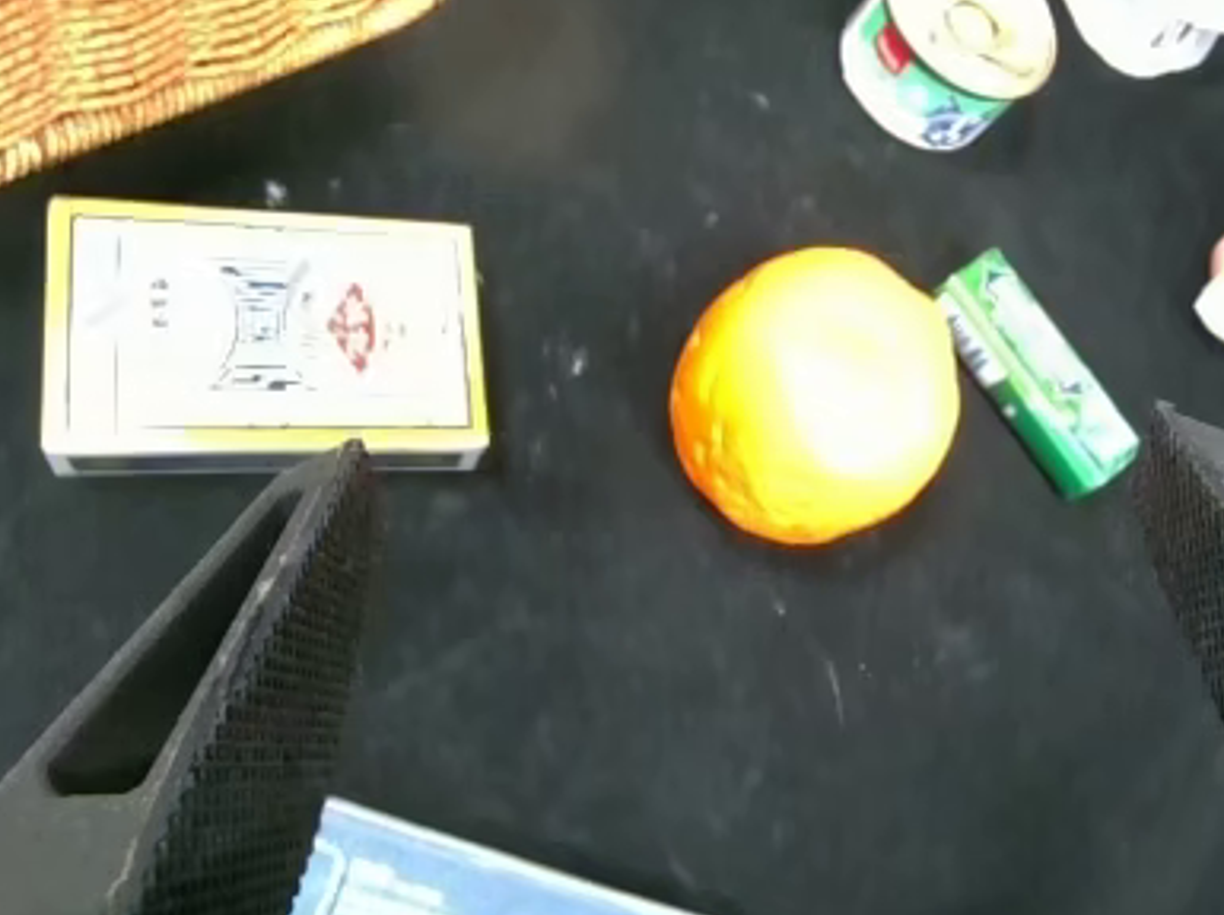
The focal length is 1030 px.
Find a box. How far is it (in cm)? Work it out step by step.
Location: (259, 335)
Endpoints: (46, 335), (478, 335)
Apparent size = 478 - 46 = 432 px
Actual size ≈ 9.5 cm
Depth = focal length * actual size / apparent size = 1030 * 9.5 / 432 = 22.7 cm
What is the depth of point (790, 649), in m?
0.28
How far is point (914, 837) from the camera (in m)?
0.27
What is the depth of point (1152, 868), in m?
0.30
